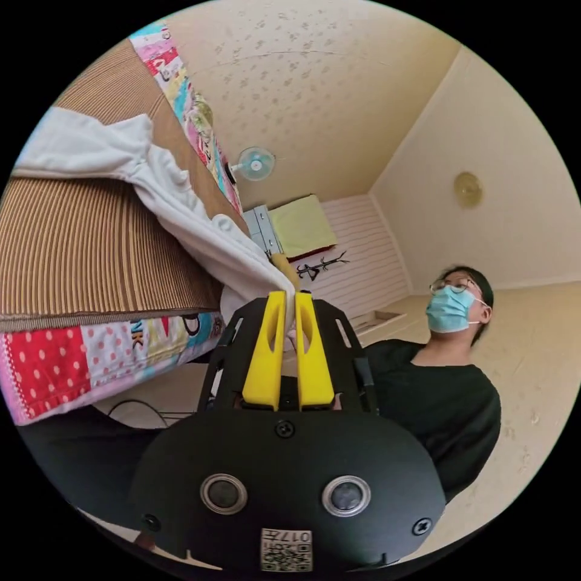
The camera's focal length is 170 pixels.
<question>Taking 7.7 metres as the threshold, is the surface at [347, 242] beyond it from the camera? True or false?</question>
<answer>False</answer>
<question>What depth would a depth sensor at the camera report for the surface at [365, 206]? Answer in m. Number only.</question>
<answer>3.22</answer>
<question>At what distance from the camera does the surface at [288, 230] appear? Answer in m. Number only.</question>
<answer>2.98</answer>
